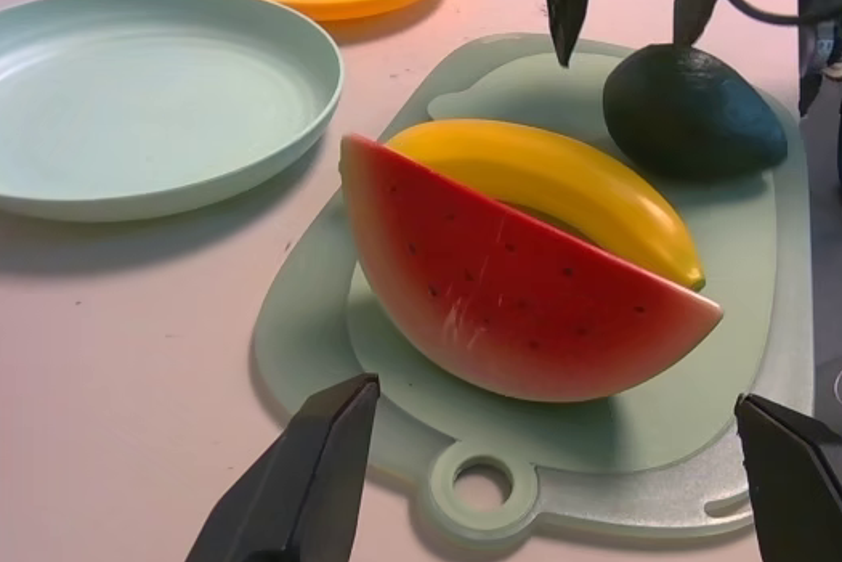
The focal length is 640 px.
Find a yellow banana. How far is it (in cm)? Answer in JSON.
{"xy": [542, 171], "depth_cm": 27.5}
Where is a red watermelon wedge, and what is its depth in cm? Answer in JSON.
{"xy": [525, 310], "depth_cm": 18.6}
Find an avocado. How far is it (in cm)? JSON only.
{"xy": [685, 114], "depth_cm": 28.9}
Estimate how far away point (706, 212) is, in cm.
29.3
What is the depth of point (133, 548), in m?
0.175
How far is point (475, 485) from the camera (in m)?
0.192
